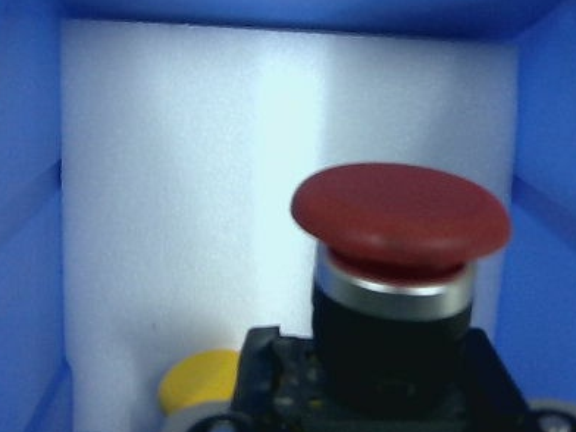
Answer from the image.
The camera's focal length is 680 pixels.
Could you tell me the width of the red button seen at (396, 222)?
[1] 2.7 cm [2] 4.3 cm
2
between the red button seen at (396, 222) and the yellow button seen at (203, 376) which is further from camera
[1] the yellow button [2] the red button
1
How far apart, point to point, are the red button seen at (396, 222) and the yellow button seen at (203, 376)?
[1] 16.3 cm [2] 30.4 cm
1
